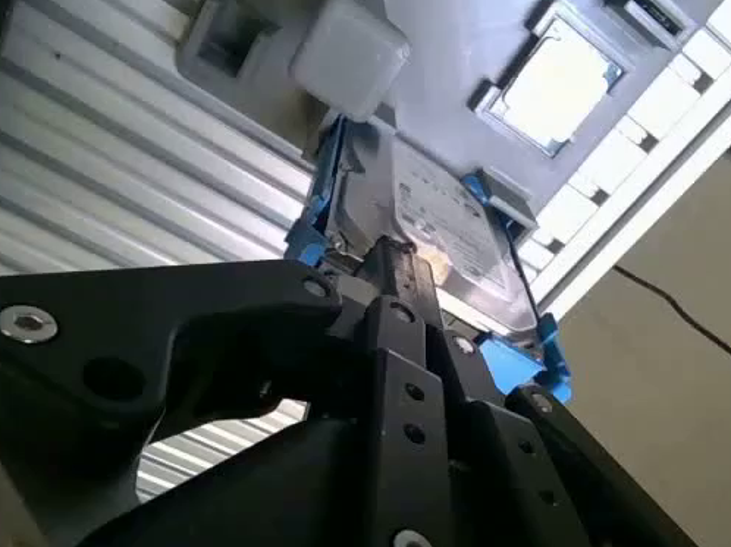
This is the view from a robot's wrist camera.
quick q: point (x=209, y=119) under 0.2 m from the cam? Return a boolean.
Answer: false
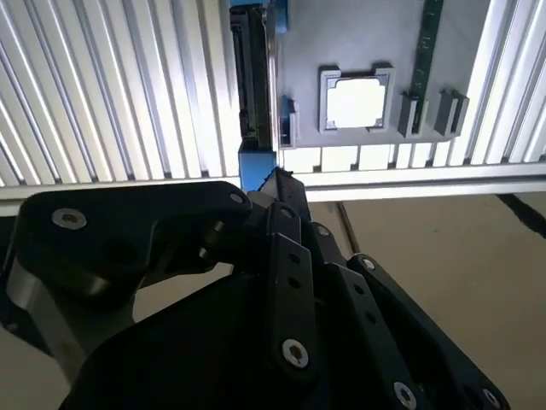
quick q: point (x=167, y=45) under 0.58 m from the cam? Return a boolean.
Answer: true
